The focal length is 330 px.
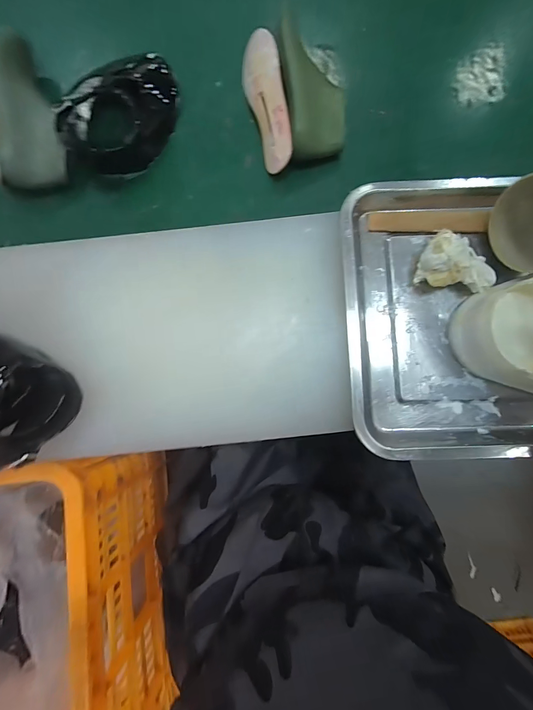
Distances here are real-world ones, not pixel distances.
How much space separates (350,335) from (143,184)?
1.109 ft

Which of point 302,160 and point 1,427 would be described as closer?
point 1,427

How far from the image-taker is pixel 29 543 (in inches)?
20.38

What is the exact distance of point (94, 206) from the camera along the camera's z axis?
419 millimetres

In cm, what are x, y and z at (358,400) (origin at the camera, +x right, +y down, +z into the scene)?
(9.2, 4.4, 32.5)

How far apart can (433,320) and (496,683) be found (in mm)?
276

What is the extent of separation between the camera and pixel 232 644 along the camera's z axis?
241mm

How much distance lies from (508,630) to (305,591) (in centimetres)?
108.1

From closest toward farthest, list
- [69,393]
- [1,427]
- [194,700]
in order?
[194,700] < [1,427] < [69,393]

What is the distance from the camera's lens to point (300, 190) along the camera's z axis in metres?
0.42

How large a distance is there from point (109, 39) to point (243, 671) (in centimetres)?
84.9

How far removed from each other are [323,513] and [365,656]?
0.567 ft

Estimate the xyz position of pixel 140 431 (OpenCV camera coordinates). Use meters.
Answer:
(-0.134, 0.080, 0.355)

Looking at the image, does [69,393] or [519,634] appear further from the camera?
[519,634]

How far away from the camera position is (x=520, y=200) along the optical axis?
0.32 meters

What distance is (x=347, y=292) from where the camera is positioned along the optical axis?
0.34m

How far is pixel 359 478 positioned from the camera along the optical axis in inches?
17.75

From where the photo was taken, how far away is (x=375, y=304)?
350mm

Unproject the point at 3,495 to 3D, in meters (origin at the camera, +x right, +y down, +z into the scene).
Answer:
(-0.418, 0.221, 0.540)

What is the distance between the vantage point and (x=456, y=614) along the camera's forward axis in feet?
0.84

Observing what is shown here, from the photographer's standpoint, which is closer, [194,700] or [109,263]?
[194,700]

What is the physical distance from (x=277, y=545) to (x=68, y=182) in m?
0.51

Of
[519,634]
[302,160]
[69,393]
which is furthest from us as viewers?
[519,634]
